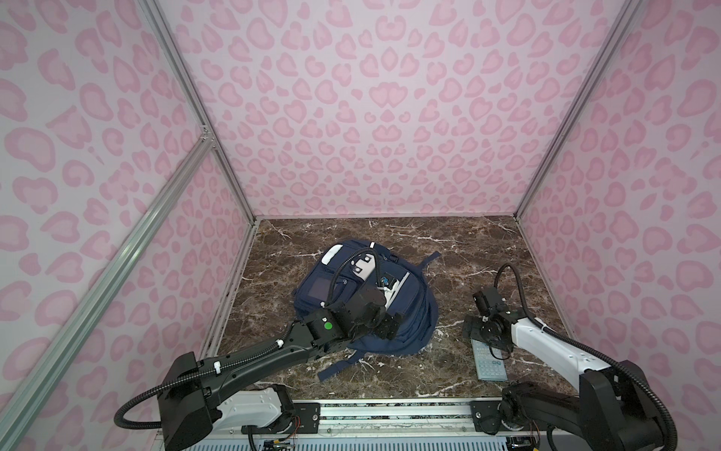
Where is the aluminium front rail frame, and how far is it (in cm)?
(362, 421), 74.9 cm
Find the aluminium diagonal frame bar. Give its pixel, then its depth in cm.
(151, 208), 71.0 cm
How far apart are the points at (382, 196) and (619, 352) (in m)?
0.911
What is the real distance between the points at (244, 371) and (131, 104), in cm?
68.9
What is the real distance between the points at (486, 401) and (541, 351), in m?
0.320
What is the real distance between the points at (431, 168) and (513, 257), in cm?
46.9
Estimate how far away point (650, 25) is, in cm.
68.0
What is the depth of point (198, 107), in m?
0.872
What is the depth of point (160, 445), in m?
0.722
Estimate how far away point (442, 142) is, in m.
1.007
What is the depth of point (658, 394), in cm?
67.7
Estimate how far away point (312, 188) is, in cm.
115.6
